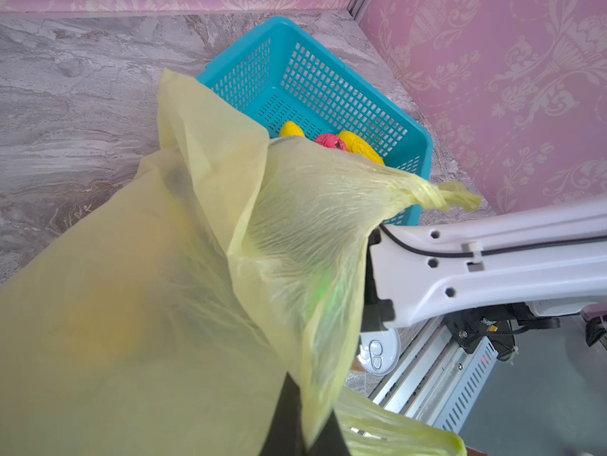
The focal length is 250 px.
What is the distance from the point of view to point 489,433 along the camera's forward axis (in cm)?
42.4

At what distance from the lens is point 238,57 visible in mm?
366

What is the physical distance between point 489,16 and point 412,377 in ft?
2.371

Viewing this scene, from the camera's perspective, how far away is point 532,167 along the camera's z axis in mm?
607

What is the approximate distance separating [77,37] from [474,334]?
808 millimetres

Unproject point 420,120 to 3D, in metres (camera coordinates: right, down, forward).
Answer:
(0.310, -0.267, 0.673)

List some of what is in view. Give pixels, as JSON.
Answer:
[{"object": "bag", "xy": [121, 295]}, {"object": "knot", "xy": [428, 195]}]

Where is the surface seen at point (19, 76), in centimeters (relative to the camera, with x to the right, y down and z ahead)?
(-38.3, -19.1, 34.4)

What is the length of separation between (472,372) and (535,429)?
0.157 metres

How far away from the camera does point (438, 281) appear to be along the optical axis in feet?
0.515

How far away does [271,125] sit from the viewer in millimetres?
475

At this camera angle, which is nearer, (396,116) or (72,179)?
(72,179)

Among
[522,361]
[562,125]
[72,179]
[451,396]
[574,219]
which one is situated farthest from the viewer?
[562,125]

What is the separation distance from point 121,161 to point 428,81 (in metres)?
0.757

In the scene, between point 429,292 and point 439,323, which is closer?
point 429,292

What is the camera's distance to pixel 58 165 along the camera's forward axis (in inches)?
12.78

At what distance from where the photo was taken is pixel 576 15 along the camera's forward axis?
471mm

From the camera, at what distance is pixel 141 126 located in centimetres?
38.3
